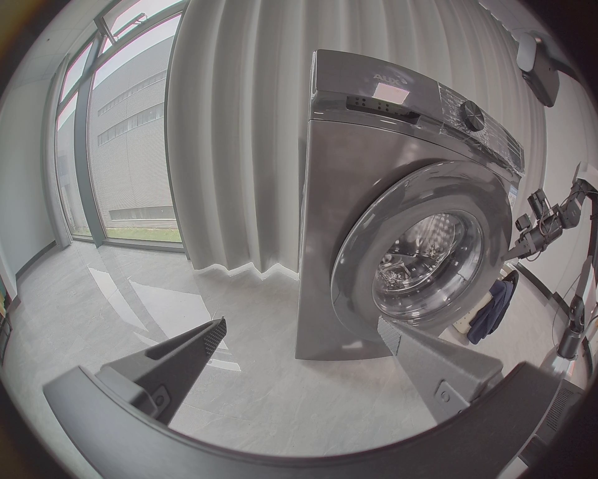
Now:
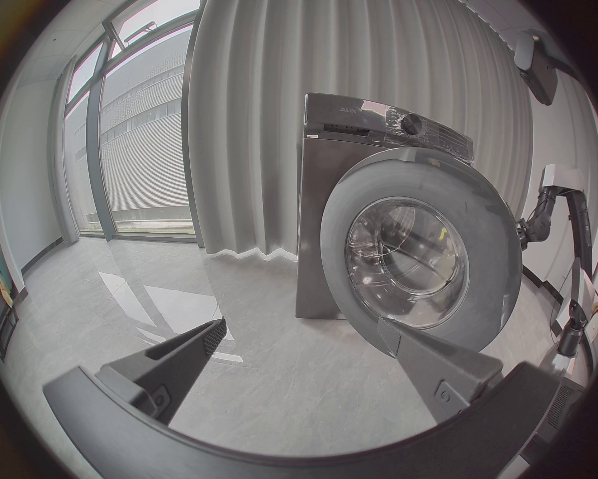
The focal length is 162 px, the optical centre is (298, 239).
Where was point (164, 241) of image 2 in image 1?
[152, 250]
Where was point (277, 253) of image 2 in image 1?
[275, 269]
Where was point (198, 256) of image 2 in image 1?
[186, 270]
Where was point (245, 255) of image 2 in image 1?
[237, 272]
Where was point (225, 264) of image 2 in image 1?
[214, 283]
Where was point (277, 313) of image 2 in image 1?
[273, 351]
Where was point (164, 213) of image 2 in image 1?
[151, 220]
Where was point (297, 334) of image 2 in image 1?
[297, 380]
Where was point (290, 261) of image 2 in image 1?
[290, 280]
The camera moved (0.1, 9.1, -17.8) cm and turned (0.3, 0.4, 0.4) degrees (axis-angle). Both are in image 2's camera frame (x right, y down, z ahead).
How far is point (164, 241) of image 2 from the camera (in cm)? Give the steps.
Same point in image 1: (152, 250)
Lens distortion: too large to triangulate
Depth by eye ≈ 129.7 cm
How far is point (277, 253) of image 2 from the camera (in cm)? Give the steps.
Same point in image 1: (275, 269)
Lens distortion: small
With the camera's turn undone = (275, 269) rotated by (-0.3, -0.4, -0.4) degrees = (274, 270)
Shift in y = 270 - 253 = 17 px
Pixels from centre = 270 - 239 = 31 px
Depth = (focal length × move down - pixels from centre × move ahead) / shift = (162 × 9.1 - 31 × (-17.8)) / 17 = (1474.2 - (-551.8)) / 17 = 2026 / 17 = 119.2 cm
